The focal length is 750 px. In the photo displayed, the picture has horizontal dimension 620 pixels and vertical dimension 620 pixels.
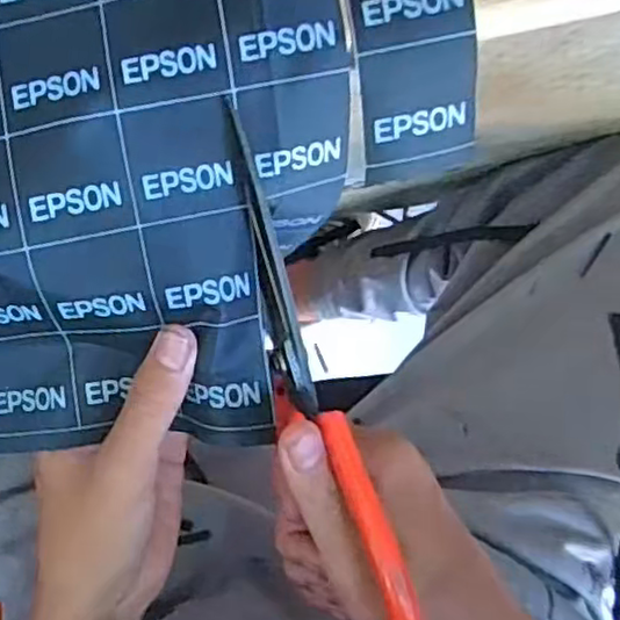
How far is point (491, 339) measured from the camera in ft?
1.79

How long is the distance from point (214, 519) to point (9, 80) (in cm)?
30.0

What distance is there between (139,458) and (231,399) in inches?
1.54

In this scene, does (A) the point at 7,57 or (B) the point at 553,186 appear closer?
(A) the point at 7,57

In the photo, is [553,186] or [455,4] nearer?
[455,4]

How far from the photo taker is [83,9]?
24.7cm

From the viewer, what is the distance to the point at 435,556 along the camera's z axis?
11.16 inches

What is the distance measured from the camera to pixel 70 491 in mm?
268

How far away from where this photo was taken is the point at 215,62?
24.9cm

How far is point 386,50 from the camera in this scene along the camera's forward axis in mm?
257

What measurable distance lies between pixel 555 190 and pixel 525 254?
0.253 feet

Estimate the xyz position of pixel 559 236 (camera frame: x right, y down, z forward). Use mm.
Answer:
(170, -54, 581)

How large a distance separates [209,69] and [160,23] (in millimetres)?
23

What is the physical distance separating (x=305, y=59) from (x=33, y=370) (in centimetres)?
15.3

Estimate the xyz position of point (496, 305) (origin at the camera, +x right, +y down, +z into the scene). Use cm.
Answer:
(12.3, -0.4, 56.4)

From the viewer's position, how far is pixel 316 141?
0.874ft

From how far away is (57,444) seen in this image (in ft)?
0.92

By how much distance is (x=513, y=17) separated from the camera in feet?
0.85

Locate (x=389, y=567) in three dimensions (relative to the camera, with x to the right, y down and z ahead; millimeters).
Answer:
(22, 81, 251)

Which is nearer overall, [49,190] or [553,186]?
[49,190]

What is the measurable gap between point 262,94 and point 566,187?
0.42 meters
